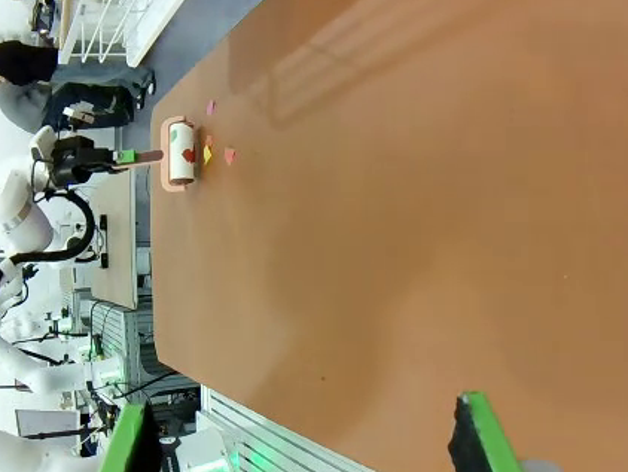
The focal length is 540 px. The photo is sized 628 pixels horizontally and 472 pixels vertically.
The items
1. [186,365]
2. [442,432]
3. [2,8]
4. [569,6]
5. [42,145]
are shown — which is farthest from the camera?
[2,8]

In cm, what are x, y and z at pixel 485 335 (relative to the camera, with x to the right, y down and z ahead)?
(14.0, 7.9, 41.6)

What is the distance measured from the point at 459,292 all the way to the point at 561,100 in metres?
0.182

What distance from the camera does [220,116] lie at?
0.981 m

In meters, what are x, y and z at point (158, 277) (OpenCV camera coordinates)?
(-0.407, 0.105, 1.369)

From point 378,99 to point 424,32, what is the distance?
0.093 meters

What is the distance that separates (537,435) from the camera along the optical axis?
0.360 meters

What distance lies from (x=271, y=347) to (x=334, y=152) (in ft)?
0.990

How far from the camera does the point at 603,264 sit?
1.069ft

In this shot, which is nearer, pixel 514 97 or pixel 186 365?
pixel 514 97

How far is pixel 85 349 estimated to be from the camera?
255.3cm

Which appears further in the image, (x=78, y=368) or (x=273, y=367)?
(x=78, y=368)

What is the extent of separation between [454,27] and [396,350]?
1.024 feet

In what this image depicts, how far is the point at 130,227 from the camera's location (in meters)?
1.970

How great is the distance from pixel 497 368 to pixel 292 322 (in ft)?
1.145

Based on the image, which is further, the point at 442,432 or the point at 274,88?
the point at 274,88

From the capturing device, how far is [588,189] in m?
0.340

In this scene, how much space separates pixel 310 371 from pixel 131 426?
21.31 inches

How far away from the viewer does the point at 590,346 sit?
330mm

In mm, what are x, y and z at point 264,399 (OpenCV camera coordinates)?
(-75, 243, 775)

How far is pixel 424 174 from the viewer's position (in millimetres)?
490

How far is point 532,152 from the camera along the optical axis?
38.3 centimetres

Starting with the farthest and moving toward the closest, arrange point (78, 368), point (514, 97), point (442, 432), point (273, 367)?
point (78, 368)
point (273, 367)
point (442, 432)
point (514, 97)
